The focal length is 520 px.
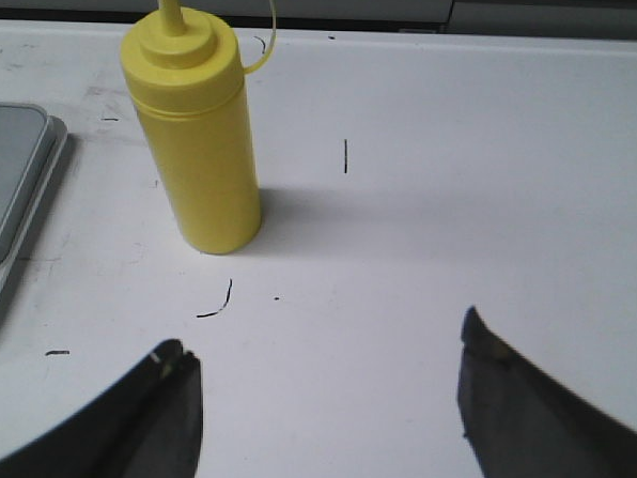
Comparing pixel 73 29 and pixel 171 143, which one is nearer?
pixel 171 143

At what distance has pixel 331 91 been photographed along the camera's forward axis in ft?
1.61

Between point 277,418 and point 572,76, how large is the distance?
0.42m

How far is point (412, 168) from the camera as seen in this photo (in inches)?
17.47

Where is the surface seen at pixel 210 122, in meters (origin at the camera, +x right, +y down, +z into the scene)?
(-0.058, -0.062, 0.280)

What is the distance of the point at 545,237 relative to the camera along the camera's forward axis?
1.342 ft

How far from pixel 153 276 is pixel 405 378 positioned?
192 millimetres

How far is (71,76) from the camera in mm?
491

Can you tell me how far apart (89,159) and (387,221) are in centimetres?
25.3

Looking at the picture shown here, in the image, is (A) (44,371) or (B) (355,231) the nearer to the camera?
(A) (44,371)

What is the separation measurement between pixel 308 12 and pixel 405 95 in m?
0.14

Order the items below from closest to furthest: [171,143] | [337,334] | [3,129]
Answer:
[171,143] → [337,334] → [3,129]

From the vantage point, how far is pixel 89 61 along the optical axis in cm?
50.2

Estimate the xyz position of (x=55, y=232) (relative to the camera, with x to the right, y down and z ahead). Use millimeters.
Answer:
(-200, -5, 402)

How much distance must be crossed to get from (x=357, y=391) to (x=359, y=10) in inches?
14.86

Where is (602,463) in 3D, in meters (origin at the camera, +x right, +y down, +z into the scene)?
(0.035, 0.028, 0.066)

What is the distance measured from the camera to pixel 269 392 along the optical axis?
1.123 ft

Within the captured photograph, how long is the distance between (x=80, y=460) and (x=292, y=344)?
0.962 feet

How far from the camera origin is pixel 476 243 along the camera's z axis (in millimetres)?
406

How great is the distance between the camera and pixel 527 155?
1.486 feet

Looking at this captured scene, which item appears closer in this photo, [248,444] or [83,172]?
[248,444]

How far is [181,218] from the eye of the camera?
1.205ft

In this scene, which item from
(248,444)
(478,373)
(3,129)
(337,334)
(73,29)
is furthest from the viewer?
(73,29)
